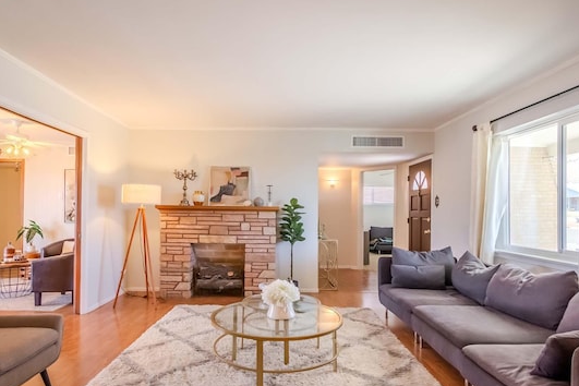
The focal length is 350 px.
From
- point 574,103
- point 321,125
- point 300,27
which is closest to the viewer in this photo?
point 300,27

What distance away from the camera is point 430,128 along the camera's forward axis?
5.37 m

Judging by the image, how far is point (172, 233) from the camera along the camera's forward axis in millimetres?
4877

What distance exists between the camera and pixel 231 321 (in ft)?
8.46

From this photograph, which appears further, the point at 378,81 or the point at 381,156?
the point at 381,156

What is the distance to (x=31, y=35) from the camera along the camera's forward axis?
252cm

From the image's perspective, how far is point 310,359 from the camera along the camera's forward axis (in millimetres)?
2743

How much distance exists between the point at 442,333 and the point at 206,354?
6.08ft

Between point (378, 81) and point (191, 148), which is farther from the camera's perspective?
point (191, 148)

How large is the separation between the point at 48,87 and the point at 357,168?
5.41 m

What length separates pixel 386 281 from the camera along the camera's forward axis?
3.98m

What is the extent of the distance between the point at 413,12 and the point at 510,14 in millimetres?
622

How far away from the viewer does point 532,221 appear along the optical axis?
3651 mm

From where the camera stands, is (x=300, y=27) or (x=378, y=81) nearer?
(x=300, y=27)

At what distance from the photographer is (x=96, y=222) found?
4.30 m

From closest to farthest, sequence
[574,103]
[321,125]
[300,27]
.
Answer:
[300,27] < [574,103] < [321,125]

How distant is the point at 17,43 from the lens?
264 centimetres

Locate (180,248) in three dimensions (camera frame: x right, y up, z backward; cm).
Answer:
(-156, -79, -487)

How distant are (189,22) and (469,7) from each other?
1.78m

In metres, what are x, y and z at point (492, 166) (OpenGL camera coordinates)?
(2.22, 0.29, -3.91)

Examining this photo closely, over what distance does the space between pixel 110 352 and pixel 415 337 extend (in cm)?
274

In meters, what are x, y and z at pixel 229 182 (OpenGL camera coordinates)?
(-0.91, 0.15, -5.22)

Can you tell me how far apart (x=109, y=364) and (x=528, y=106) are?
4411 mm
